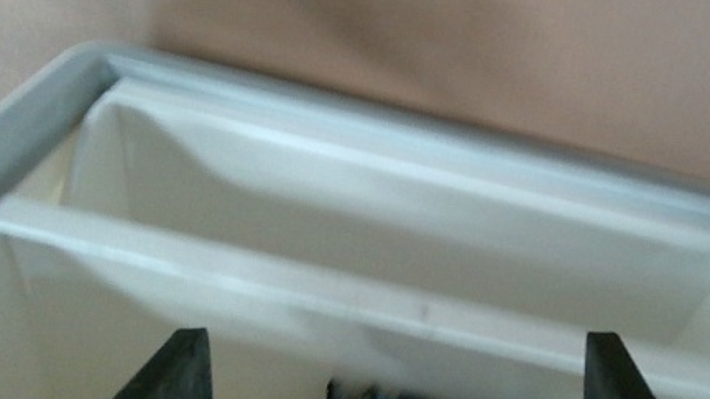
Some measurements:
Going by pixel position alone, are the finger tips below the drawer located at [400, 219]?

yes

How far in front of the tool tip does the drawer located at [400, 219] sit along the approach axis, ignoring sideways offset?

about 0.089 meters

